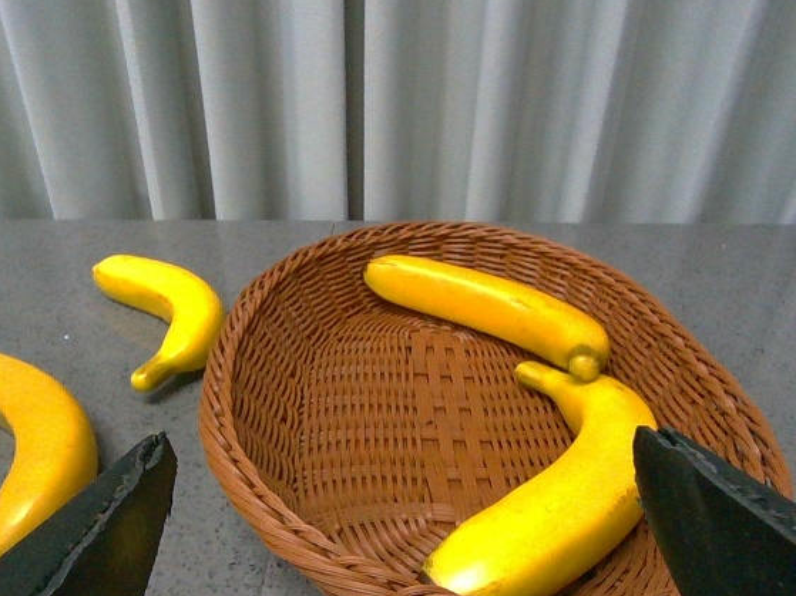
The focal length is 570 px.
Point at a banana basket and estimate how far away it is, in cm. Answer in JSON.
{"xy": [366, 421], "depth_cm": 32.8}
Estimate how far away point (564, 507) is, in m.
0.227
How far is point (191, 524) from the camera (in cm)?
27.9
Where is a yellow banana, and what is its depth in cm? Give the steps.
Position in the image: (503, 307)
Edge pixels: (479, 330), (501, 277)
Apparent span = √((501 - 479)² + (330 - 277)²) = 57 px
True span ≈ 4.0 cm
Distance from the camera = focal length × true span / apparent span = 570 × 4.0 / 57 = 40.0 cm
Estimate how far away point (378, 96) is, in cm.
58.5
